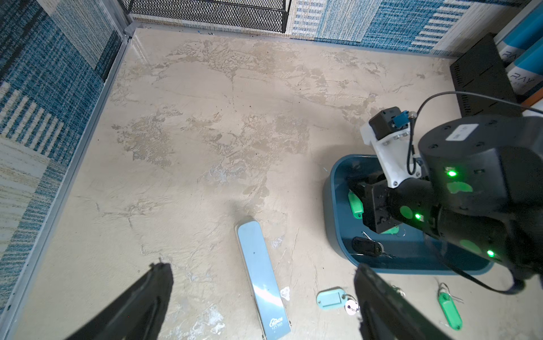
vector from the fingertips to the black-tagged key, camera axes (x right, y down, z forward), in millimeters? 177, 78, 228
